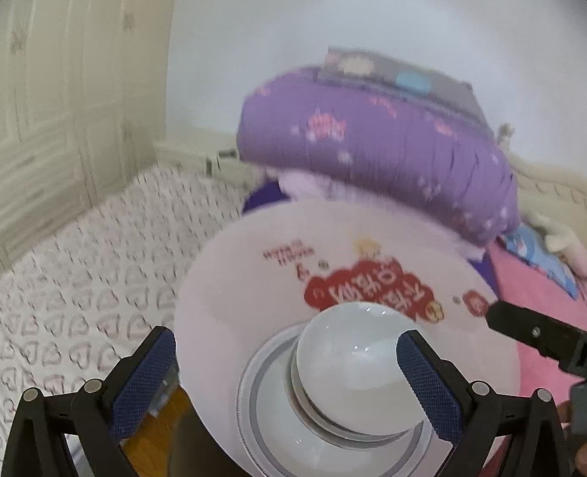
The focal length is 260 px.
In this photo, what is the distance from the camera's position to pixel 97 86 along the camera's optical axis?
109.5 cm

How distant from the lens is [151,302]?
84.3 cm

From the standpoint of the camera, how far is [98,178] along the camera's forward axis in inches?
54.28

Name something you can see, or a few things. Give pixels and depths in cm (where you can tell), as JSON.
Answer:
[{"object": "folded purple quilt", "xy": [390, 148], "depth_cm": 65.3}, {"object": "grey ring", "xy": [284, 439]}, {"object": "red printed label", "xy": [373, 289]}, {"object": "round white table", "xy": [241, 281]}, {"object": "heart-patterned sheet", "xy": [70, 289], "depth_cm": 77.8}]

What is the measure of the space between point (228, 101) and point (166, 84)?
55.1cm

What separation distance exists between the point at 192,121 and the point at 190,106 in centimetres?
11.6

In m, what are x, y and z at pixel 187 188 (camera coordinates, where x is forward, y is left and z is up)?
(1.392, 0.574, 0.277)

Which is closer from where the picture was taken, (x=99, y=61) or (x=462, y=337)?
(x=462, y=337)

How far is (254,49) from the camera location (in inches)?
51.24

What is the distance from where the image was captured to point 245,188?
145.5 centimetres

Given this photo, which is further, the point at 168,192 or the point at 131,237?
the point at 168,192

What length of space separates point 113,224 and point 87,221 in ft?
0.563

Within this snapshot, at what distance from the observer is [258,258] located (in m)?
0.473

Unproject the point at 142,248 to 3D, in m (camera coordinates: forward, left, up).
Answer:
(1.019, 0.630, -0.037)

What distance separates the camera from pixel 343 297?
0.433 metres

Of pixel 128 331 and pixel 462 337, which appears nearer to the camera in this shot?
pixel 462 337

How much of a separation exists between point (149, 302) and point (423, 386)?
0.953 metres

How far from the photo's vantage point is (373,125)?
0.665 meters
